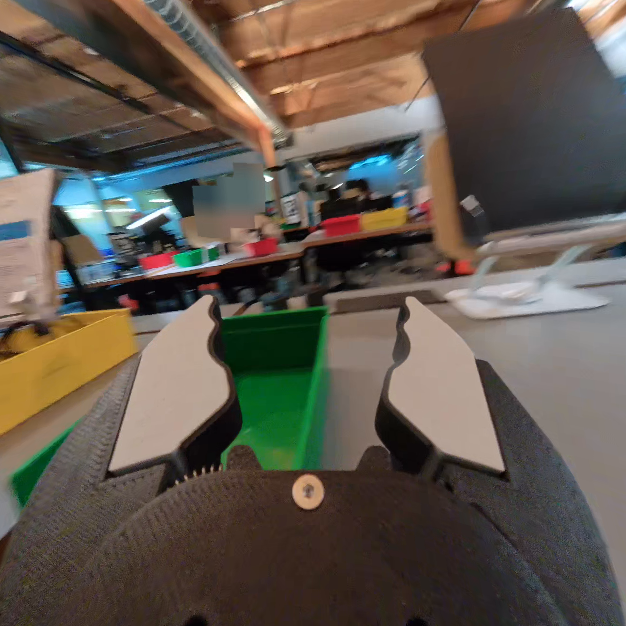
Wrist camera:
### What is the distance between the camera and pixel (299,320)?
Its depth is about 41.2 cm.

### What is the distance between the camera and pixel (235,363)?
Its depth is about 45.2 cm.

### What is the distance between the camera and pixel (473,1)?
Its depth is about 375.8 cm.

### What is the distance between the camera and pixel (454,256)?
Its depth is about 45.8 cm.

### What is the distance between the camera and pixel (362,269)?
Its depth is about 402.4 cm.

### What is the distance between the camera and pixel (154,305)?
Its depth is about 207.1 cm.

